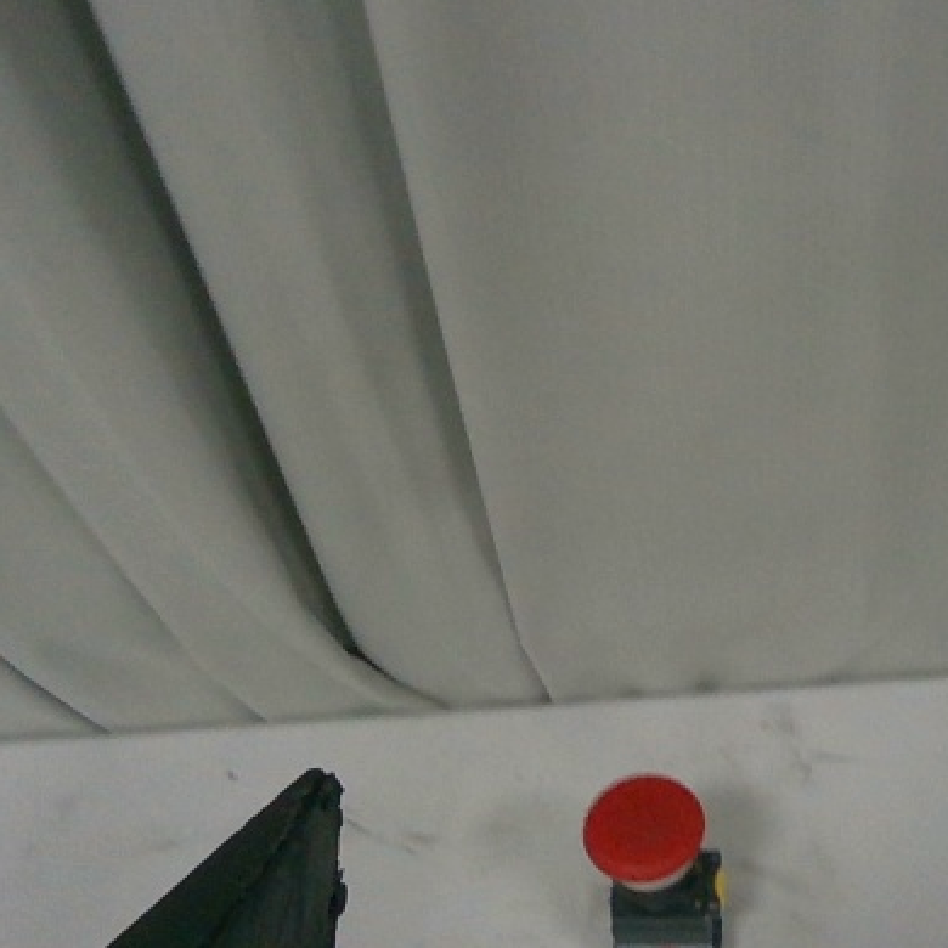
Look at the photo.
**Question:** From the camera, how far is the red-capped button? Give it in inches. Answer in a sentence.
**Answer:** Its depth is about 11.6 in.

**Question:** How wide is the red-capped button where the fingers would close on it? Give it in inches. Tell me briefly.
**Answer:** Somewhere near 1.4 in.

